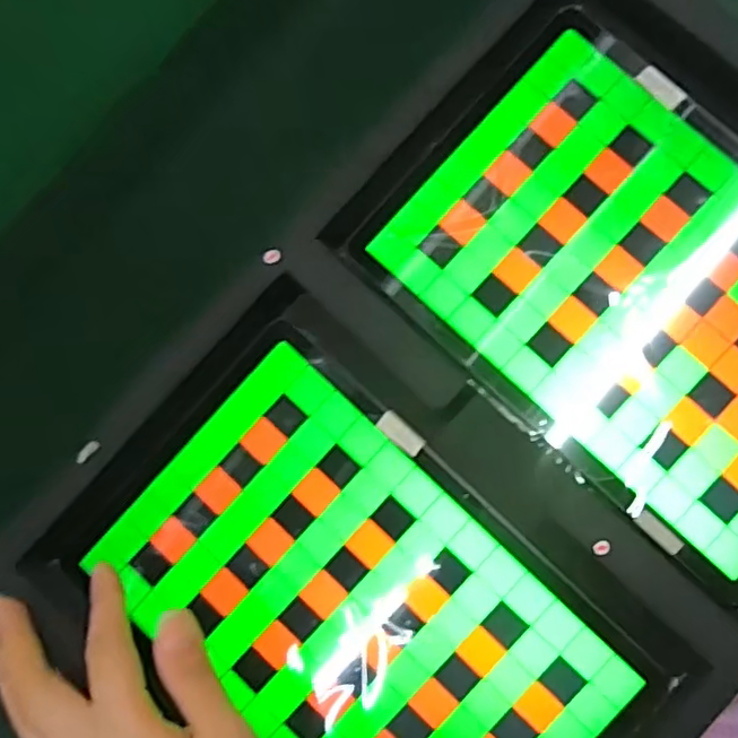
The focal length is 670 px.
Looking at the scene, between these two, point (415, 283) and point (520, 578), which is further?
point (415, 283)

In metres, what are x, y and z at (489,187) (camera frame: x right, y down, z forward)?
(0.062, -0.086, 0.332)

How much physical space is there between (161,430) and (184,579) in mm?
72

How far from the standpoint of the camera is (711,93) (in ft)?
1.006

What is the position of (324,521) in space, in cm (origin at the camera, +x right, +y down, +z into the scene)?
(-1.8, 7.4, 32.1)

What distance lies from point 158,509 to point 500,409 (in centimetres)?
17.3

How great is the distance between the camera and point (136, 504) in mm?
354

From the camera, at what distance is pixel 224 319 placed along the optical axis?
34.4cm

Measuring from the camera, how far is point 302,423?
0.335 m

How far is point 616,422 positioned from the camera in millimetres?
289

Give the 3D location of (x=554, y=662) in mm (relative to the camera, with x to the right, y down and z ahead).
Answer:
(83, 133, 277)

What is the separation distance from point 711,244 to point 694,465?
0.103 metres

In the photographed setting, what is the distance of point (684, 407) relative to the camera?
0.282 m

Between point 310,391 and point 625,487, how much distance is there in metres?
0.157

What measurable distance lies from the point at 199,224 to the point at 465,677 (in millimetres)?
248

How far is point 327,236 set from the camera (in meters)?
0.340

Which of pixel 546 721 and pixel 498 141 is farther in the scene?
pixel 498 141

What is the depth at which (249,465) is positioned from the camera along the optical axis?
0.339 metres

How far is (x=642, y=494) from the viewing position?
0.280m

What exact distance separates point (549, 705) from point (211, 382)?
0.221 metres
